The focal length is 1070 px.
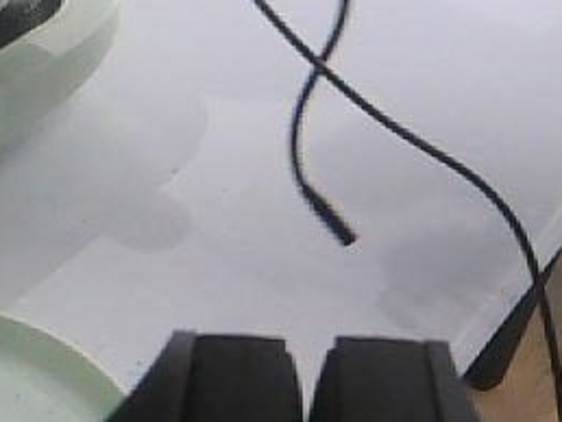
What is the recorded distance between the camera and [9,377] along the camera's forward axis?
38.5 cm

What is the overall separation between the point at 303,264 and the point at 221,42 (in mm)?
129

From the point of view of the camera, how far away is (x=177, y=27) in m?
0.509

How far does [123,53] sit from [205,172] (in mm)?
78

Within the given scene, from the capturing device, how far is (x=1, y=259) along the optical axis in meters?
0.422

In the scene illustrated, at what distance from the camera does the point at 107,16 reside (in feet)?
1.401

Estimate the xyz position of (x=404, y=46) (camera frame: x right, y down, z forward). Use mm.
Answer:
(61, -81, 521)

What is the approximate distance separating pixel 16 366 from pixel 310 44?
0.216 meters

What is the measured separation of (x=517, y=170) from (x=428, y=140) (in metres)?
0.043

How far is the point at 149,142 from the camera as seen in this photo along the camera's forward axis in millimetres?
466

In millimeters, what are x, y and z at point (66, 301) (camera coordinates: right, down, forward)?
(-82, 34, 414)

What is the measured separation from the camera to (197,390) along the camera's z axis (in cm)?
10.5

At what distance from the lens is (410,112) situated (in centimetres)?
49.6

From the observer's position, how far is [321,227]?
1.477 feet

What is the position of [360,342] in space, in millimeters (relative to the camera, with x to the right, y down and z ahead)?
(8, 14, 114)

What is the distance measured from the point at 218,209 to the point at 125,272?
0.163 feet

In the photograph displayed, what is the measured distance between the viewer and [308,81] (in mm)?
499
